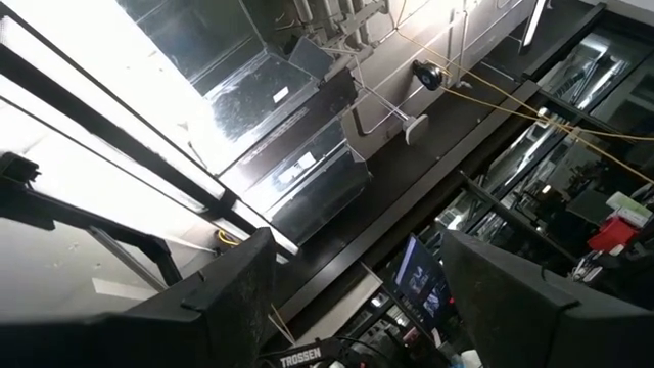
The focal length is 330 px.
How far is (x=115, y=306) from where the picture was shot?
265.2cm

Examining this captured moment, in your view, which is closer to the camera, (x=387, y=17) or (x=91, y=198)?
(x=91, y=198)

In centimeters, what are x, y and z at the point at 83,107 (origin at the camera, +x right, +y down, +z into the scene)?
(-81.1, -24.8, 106.3)

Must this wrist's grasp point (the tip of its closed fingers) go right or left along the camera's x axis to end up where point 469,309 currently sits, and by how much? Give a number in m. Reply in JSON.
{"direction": "right", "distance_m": 0.026}

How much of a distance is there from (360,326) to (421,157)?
1920mm

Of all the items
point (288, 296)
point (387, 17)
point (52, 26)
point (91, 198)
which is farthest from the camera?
point (288, 296)

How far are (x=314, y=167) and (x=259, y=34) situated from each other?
1320 millimetres

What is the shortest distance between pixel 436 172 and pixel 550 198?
1.313 metres

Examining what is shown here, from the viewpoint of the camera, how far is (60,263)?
83.36 inches

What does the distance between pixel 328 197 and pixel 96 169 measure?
1794 millimetres

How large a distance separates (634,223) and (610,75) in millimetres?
2348

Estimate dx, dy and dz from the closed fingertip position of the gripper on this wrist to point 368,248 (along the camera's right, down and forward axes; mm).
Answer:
(352, 649, 3331)

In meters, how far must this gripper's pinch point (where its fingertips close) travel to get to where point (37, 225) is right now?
0.812

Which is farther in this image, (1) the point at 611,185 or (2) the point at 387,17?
(1) the point at 611,185

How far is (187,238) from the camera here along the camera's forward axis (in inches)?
119.28

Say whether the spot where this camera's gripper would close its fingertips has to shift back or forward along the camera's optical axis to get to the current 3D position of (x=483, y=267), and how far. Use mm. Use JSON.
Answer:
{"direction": "back", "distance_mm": 29}

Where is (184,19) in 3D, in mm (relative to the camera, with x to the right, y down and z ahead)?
(-562, -620, 1238)

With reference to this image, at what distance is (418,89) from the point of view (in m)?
3.538

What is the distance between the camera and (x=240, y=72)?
158.9 centimetres

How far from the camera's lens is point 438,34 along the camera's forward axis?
3.133m

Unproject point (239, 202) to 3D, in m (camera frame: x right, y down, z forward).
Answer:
(-0.568, 0.111, 2.007)

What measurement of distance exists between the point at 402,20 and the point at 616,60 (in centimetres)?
271.8

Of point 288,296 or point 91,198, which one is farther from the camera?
point 288,296

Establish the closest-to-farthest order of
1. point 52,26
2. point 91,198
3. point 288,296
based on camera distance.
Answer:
point 52,26 → point 91,198 → point 288,296

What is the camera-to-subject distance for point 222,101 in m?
1.653

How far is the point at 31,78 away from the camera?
92.7cm

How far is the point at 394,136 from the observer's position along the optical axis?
368.3 centimetres
